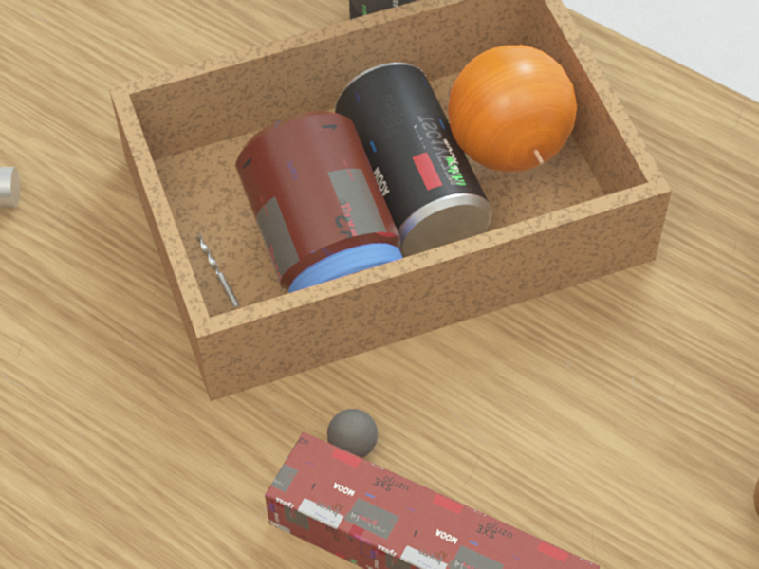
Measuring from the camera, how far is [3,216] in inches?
42.28

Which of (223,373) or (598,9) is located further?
(598,9)

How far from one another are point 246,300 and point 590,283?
220mm

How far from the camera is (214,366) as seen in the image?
964mm

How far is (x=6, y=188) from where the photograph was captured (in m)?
1.06

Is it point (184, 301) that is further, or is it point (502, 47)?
point (502, 47)

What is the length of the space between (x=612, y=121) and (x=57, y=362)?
0.38 m

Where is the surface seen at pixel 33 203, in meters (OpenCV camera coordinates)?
(-0.230, -0.054, 1.080)

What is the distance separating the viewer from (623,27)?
2152mm

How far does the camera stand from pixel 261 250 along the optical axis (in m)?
1.05

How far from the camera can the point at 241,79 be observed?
3.474 feet

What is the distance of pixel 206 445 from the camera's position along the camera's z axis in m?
0.98

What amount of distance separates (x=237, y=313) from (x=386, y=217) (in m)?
0.11

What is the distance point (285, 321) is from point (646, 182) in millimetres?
238

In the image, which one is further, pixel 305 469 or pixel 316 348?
pixel 316 348

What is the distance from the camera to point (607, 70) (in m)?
1.14

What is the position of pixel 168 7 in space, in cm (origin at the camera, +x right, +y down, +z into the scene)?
(-15.3, -20.1, 117.5)

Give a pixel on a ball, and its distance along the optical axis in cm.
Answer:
(353, 431), 94.9 cm
